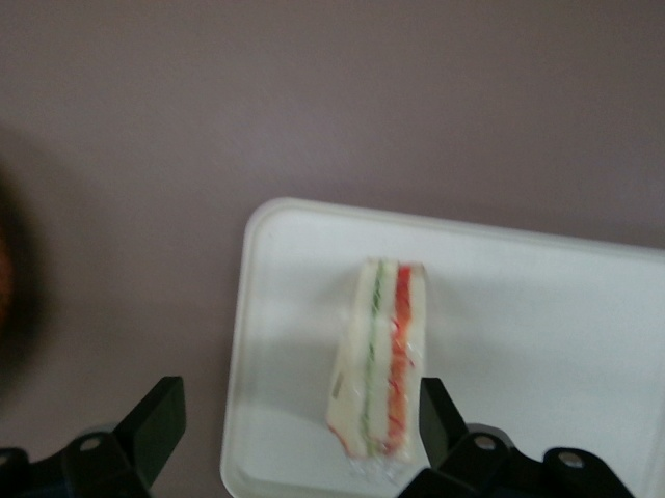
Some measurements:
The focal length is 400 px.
between the tray at pixel (540, 342) and point (150, 419) which is further from camera
Answer in a sentence. (Use "can't see it" if it's out of view.) That's the tray at pixel (540, 342).
Does this frame include the sandwich? Yes.
